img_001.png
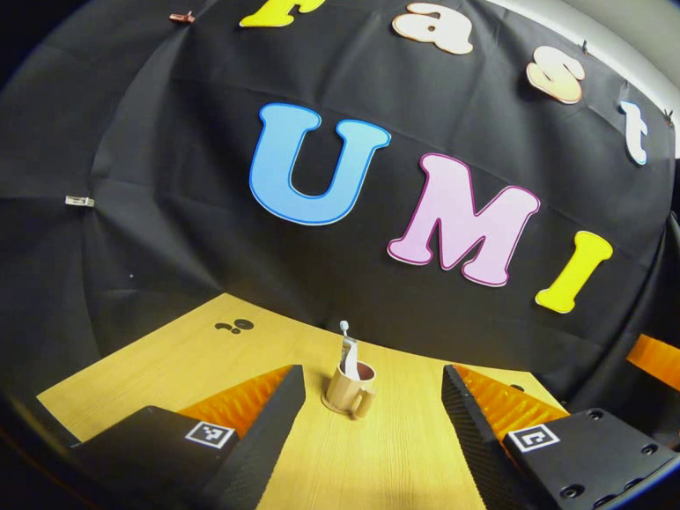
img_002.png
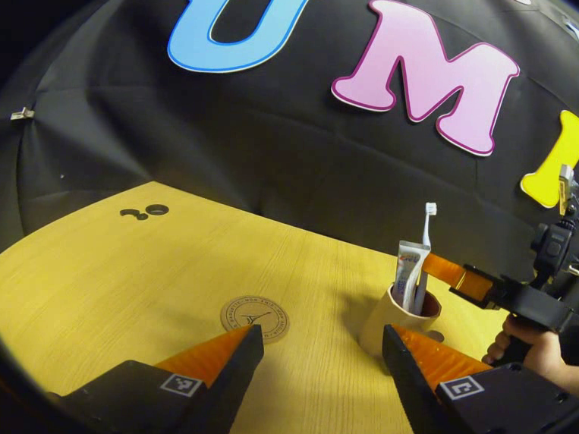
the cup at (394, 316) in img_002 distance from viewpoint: 0.23 m
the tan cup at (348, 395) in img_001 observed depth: 0.49 m
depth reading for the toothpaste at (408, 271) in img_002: 0.26 m
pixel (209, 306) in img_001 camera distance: 0.75 m
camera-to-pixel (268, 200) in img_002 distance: 0.57 m
